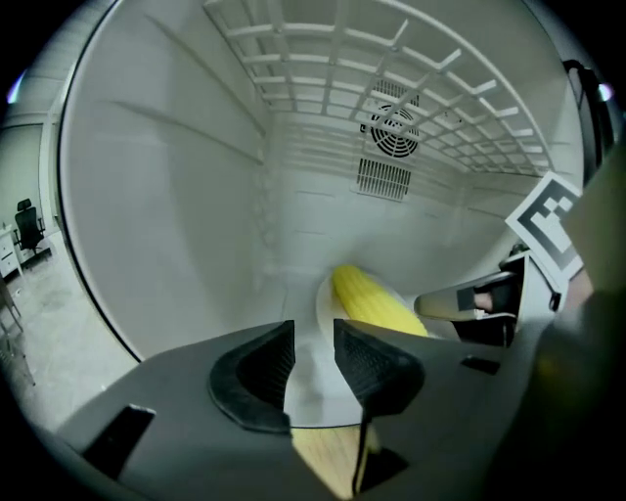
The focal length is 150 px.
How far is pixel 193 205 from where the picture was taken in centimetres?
7.0

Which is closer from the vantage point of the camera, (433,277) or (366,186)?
(366,186)

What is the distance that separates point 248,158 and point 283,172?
0.228ft

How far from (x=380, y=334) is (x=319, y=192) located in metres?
0.192

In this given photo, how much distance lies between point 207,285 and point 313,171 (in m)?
0.187

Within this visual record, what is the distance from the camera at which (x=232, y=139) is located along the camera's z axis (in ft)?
0.305

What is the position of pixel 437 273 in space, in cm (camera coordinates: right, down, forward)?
(24.0, 4.6, 23.8)

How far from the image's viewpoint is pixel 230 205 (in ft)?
0.374

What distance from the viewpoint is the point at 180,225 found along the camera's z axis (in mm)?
62

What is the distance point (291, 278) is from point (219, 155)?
0.194 metres

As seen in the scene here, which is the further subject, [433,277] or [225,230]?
[433,277]

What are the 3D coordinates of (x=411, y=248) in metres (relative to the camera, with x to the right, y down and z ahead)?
(0.176, -0.003, 0.242)

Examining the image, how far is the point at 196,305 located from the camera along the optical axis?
78mm

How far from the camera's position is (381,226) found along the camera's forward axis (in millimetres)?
229

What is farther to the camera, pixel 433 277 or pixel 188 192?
pixel 433 277

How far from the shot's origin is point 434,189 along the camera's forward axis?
0.665ft

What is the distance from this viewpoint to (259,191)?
0.177 m

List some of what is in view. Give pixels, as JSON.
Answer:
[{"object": "corn", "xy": [377, 304]}, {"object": "fridge", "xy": [177, 197]}, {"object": "white plate", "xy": [326, 305]}]
